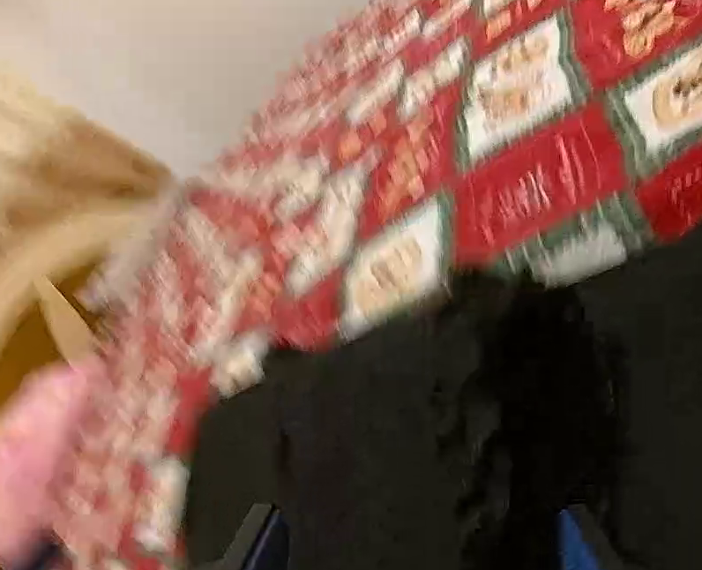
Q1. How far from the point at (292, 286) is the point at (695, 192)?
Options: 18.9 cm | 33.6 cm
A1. 33.6 cm

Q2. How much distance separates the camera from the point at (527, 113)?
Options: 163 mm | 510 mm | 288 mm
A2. 288 mm

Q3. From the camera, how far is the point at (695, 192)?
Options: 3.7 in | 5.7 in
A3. 5.7 in

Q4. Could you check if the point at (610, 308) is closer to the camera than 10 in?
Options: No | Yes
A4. Yes

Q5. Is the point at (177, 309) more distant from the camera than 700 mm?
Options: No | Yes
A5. Yes

